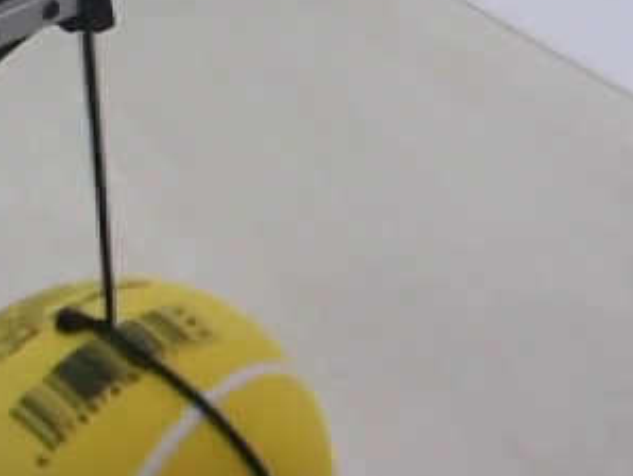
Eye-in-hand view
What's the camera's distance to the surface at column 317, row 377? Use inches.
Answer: Roughly 18.4 inches
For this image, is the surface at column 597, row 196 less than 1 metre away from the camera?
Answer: Yes
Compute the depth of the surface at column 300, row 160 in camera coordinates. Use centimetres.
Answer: Roughly 64.0 centimetres
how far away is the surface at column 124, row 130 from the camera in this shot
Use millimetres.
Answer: Roughly 657 millimetres
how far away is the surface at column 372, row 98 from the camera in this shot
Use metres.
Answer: Roughly 0.719 metres
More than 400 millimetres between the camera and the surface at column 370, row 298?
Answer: Yes
